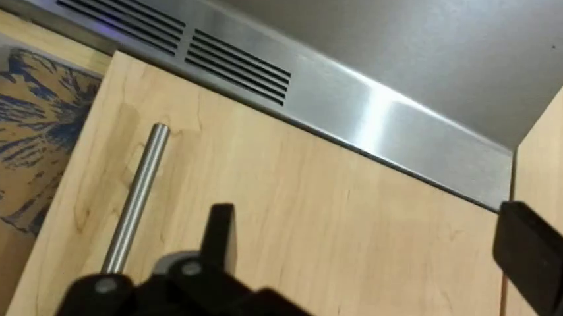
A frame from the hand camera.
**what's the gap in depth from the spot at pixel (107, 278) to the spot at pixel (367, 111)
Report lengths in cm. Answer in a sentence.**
The spot at pixel (367, 111) sits 29.9 centimetres further back.

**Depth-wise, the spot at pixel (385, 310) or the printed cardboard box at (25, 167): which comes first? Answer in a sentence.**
The nearer one is the printed cardboard box at (25, 167).

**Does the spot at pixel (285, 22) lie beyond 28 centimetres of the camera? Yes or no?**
yes

